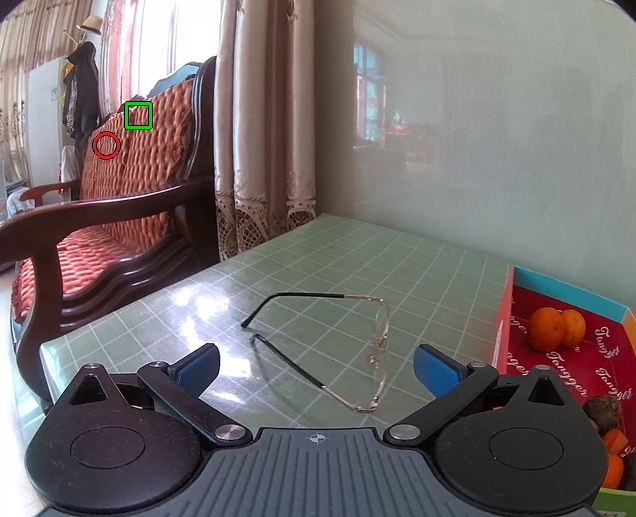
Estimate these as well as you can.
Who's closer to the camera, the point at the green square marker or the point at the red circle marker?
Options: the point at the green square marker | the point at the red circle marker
the point at the green square marker
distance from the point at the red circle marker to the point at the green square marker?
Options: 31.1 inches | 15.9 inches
15.9 inches
